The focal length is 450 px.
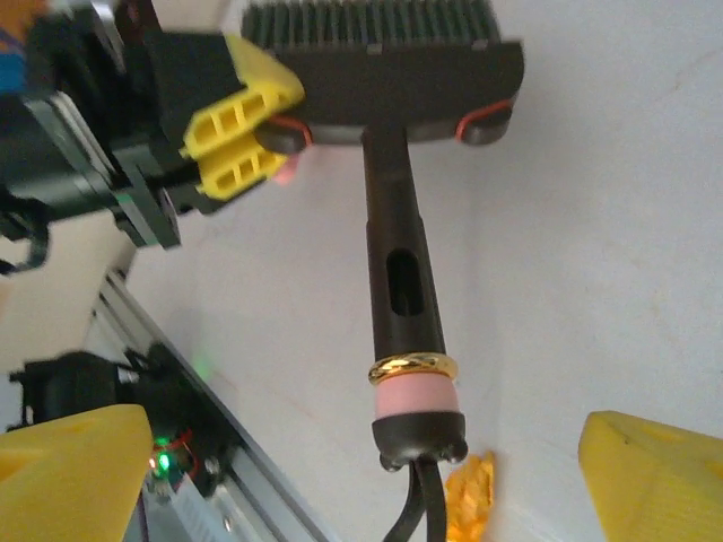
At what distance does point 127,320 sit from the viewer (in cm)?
60.7

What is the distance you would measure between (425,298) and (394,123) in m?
0.091

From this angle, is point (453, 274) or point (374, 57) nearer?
point (374, 57)

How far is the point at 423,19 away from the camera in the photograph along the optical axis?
0.233m

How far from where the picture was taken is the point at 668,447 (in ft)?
0.244

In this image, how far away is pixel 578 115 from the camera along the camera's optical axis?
0.265 meters

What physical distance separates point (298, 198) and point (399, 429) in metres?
0.320

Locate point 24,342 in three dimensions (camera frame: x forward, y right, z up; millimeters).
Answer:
(632, -482, -103)

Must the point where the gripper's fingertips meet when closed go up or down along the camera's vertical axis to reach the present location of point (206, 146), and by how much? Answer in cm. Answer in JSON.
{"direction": "up", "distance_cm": 8.5}

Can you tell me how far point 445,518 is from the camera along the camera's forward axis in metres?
0.122

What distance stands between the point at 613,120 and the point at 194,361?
43.8 cm

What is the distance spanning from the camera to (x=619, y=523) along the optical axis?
3.24 inches

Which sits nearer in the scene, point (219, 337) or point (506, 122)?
point (506, 122)

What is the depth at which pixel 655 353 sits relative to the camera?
0.219 metres

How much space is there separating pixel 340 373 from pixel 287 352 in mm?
65

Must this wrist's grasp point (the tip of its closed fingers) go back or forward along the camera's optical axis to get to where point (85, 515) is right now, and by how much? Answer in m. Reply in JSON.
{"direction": "back", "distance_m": 0.019}

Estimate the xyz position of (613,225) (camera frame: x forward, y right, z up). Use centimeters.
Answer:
(24.3, 14.0, 2.5)

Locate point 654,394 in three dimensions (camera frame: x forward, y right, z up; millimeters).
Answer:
(216, 145, -61)

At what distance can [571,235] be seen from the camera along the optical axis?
0.840 feet

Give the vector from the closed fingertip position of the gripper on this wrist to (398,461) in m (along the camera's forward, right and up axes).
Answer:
(0.036, 0.010, -0.022)

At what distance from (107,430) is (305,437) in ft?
0.975

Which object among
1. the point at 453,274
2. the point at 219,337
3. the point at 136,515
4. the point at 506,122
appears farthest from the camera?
the point at 136,515

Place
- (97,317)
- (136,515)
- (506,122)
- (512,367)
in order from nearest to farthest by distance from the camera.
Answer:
(506,122) → (512,367) → (136,515) → (97,317)

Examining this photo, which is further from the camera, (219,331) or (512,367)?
(219,331)

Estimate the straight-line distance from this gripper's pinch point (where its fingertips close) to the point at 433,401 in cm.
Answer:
4.3

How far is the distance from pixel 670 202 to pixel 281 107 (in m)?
0.202

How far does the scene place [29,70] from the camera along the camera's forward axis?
0.475 ft
